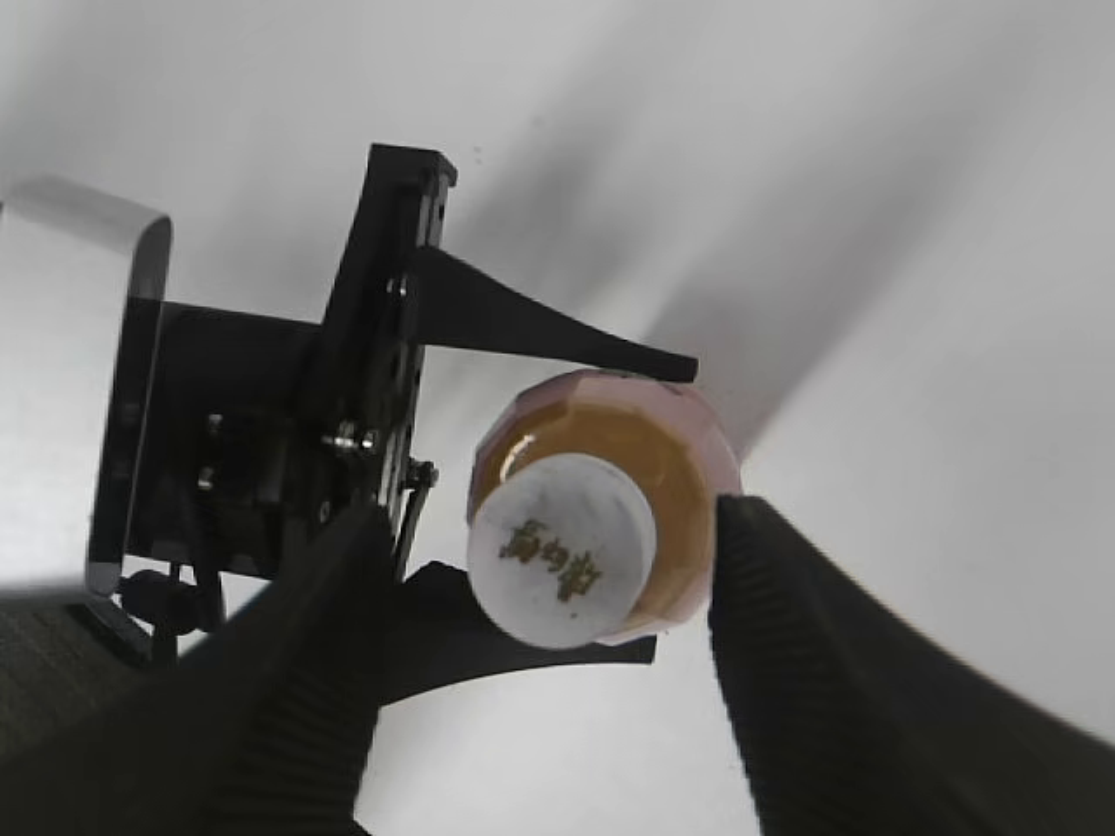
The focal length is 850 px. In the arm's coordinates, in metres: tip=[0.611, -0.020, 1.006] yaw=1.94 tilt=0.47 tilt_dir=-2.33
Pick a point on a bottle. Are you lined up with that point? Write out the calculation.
Bottle: pixel (601, 471)
Where the gripper would land: (572, 544)
Offset right in the image ~ 0.004 m
Offset up in the image ~ 0.011 m
Image right, in the arm's axes = (cos(yaw), sin(yaw)) = (cos(1.94), sin(1.94)) = (-0.361, 0.933)
Image up, in the arm's axes = (-sin(yaw), cos(yaw)) = (-0.933, -0.361)
Move = offset right * image right + offset up * image up = 0.004 * (-0.361, 0.933) + 0.011 * (-0.933, -0.361) = (-0.012, 0.000) m
Goal = tip + move = (0.611, -0.020) + (-0.012, 0.000) = (0.599, -0.020) m
Length of the move = sqrt((-0.012)**2 + 0.000**2) = 0.012 m
Lined up (within 0.02 m)? 0.012 < 0.02, so yes
